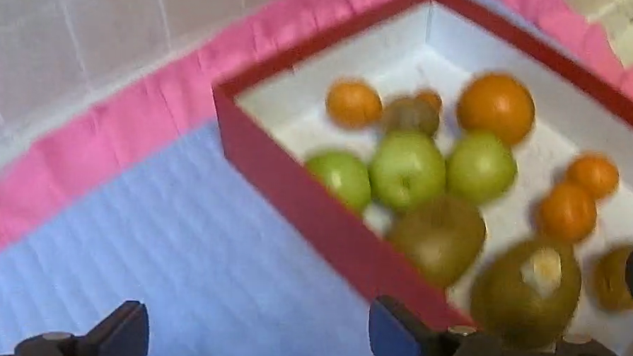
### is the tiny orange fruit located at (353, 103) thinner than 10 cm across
Yes.

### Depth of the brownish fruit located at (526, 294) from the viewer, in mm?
234 mm.

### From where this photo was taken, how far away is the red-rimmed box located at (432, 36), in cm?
43.1 cm.

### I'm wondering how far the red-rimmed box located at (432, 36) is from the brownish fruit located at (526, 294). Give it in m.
0.269 m.

